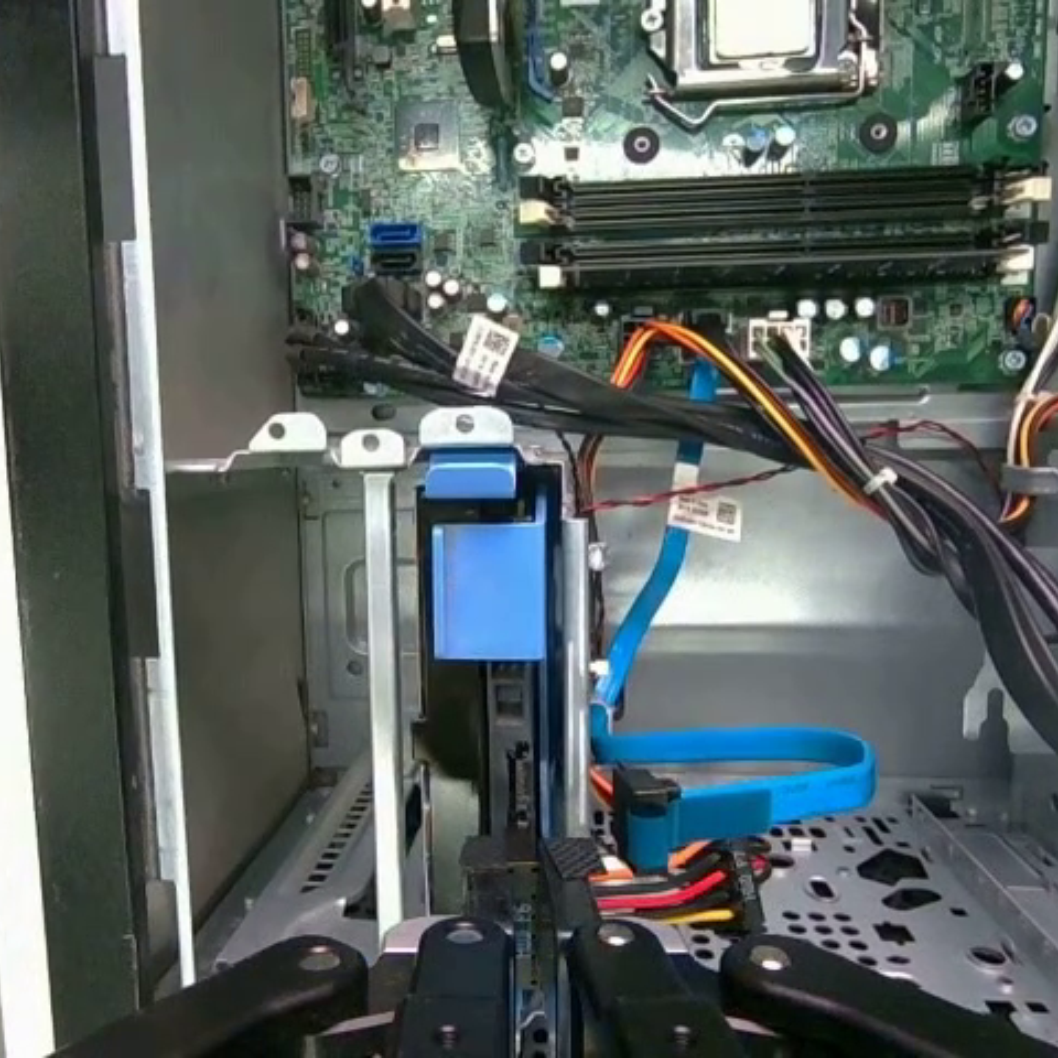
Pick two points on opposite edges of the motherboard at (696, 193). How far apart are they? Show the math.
True size ≈ 23.7 cm
Edges: (292, 193), (1048, 193)
Apparent size = 1048 - 292 = 756 px
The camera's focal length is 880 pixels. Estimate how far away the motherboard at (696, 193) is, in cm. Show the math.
Distance from the camera = focal length * true size / apparent size = 880 * 23.7 / 756 = 27.6 cm
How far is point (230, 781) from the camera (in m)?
0.24
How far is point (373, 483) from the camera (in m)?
0.17
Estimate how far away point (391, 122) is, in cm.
29.5
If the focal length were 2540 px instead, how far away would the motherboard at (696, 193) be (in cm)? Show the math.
Distance from the camera = focal length * true size / apparent size = 2540 * 23.7 / 756 = 79.6 cm
